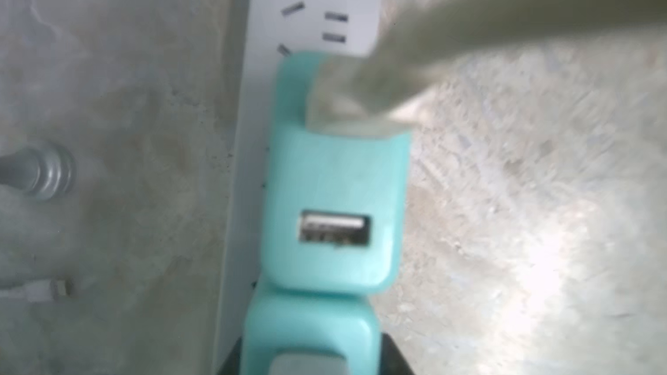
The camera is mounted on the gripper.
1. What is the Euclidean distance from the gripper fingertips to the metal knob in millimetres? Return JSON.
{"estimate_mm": 148}
